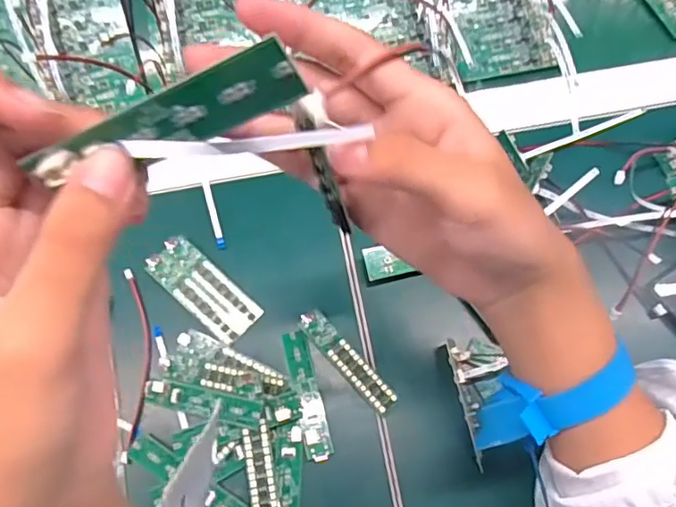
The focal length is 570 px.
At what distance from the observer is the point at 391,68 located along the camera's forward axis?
7.99 inches

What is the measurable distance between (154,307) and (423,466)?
21.0cm

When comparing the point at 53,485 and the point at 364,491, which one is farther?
the point at 364,491

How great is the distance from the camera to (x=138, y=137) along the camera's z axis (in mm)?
150

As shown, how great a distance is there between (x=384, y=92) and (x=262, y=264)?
223mm

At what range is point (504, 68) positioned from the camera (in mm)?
458

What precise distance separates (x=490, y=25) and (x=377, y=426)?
1.088 feet

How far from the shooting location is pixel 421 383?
37.7 centimetres

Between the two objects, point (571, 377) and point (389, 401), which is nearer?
point (571, 377)

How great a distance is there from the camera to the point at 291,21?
0.634ft

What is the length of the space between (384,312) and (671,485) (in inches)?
7.76

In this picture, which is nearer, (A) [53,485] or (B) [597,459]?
(A) [53,485]

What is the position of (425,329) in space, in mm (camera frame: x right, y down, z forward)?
(60, 53, 393)

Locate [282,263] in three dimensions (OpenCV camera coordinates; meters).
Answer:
(-0.039, 0.007, 0.405)

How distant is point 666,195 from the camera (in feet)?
1.268

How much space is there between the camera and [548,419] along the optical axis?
0.261 m

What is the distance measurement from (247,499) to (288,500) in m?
0.026

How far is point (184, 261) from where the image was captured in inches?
15.91

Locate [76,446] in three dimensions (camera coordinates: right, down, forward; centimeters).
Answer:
(-7.7, 5.7, 16.8)

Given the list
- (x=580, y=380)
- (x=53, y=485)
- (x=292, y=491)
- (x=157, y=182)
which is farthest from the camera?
(x=157, y=182)

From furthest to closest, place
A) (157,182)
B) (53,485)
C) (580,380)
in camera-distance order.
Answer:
1. (157,182)
2. (580,380)
3. (53,485)

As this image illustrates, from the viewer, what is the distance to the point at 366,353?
0.389m
